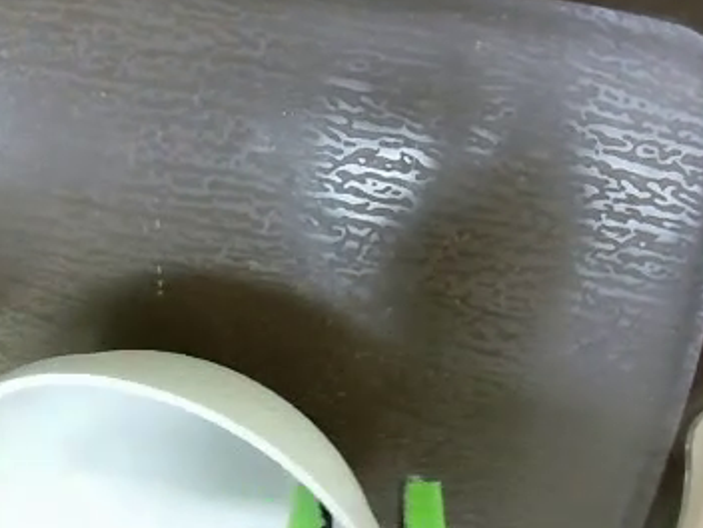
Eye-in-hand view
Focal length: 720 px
Camera-to-tray at (506, 131) range in centimeters? No need to be exact. Digits only.
=> 15
Tell me the distance from the camera to the spot at pixel (72, 199). Measure in centimeters. No need to be exact. Digits only.
=> 17
The white bowl at (104, 513) — depth in centimeters? No need to be exact. Digits only.
=> 17
How far does the camera sit from the spot at pixel (146, 33) in centimeters? No need to be exact. Digits only.
=> 16
From the camera, how far is the spot at pixel (472, 355) in centimeters? No need to be exact. Digits only.
=> 17
quick check: the spot at pixel (12, 305) or the spot at pixel (612, 229) closer to cam?
=> spot at pixel (612, 229)
please estimate depth for the spot at pixel (520, 301)
Measure in centimeters. No need to be exact. Digits only.
=> 16
Let me know the depth of the spot at pixel (574, 399). Measure in centimeters. No need to be exact. Digits only.
=> 17
